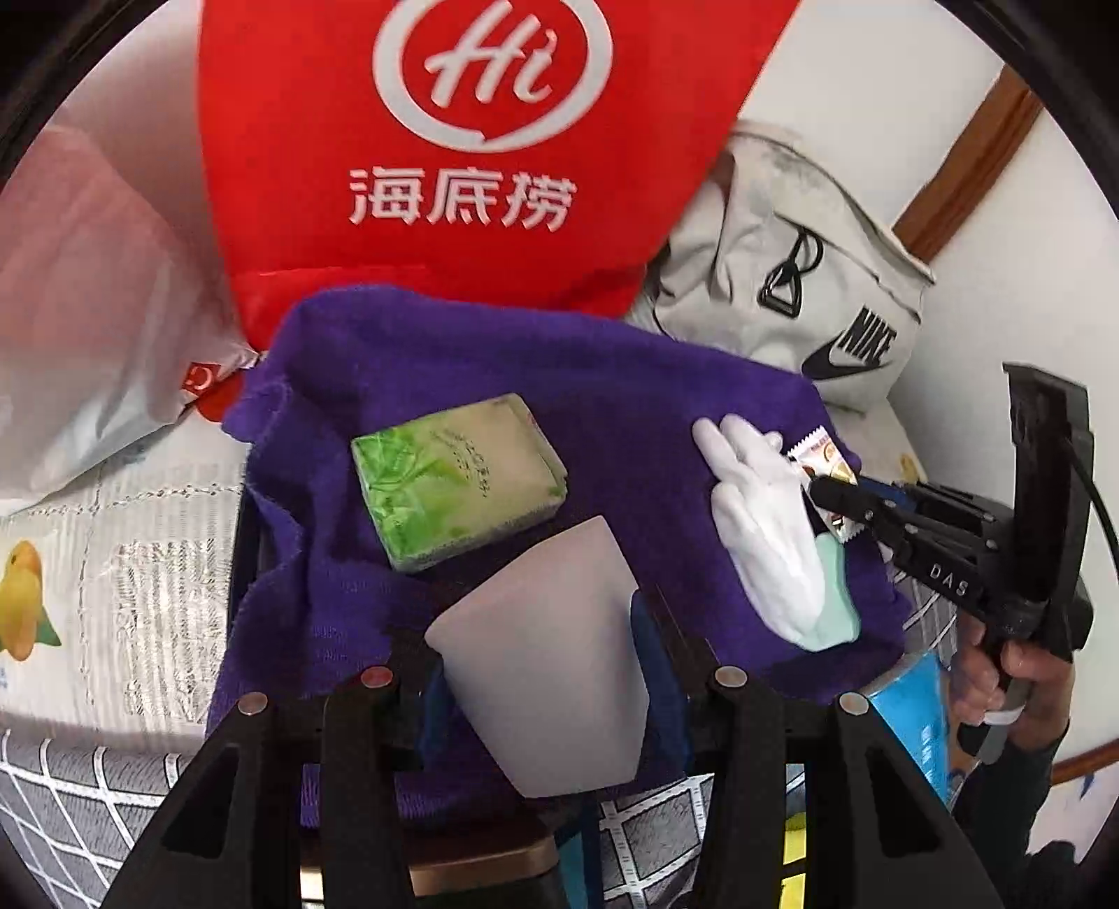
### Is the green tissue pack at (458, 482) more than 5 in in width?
No.

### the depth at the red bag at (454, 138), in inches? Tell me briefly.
Depth: 4.8 in.

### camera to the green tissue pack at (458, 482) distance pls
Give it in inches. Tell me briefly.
Roughly 6.1 in from the viewpoint.

